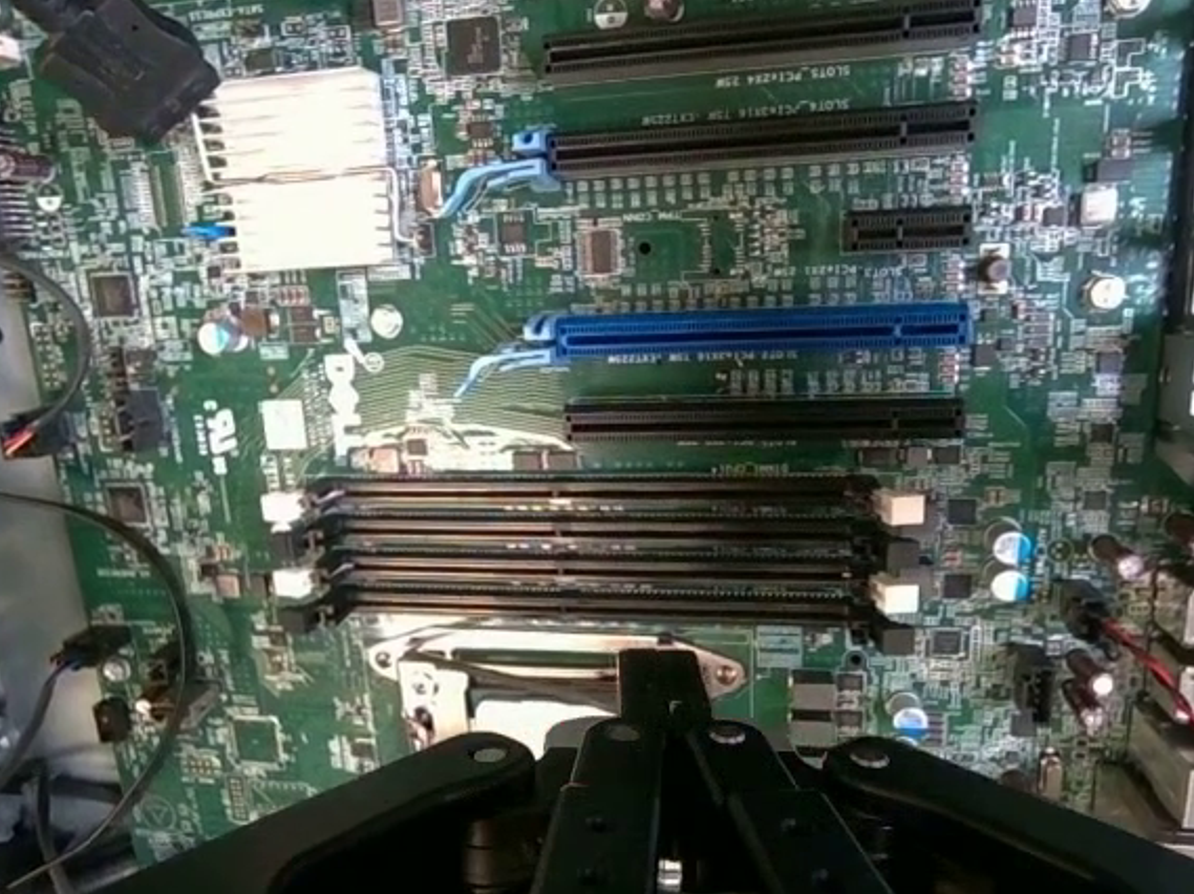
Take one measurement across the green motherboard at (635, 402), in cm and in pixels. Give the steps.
True size ≈ 26.9 cm
Opposite edges: (84, 402), (1153, 402)
Apparent size = 1153 - 84 = 1069 px
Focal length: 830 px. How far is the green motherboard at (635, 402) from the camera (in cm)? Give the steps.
Depth = focal length * true size / apparent size = 830 * 26.9 / 1069 = 20.9 cm
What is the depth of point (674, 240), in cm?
19.0
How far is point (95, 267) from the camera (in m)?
0.218
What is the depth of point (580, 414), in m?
0.193
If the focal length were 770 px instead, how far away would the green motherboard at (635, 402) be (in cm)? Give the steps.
Depth = focal length * true size / apparent size = 770 * 26.9 / 1069 = 19.4 cm
